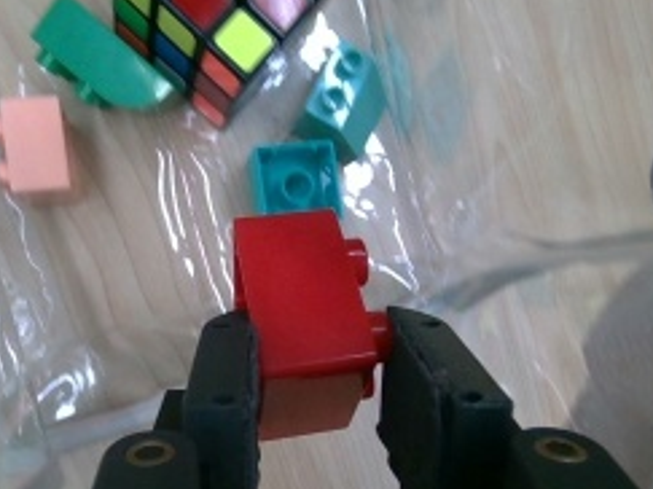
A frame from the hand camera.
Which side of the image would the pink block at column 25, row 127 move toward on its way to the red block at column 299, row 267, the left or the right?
Right
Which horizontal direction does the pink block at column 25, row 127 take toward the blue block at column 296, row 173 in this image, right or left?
Right
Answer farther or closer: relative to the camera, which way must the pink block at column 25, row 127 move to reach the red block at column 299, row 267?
Closer
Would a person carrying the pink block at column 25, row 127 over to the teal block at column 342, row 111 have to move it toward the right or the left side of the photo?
Right
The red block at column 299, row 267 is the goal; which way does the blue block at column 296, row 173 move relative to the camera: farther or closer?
Closer
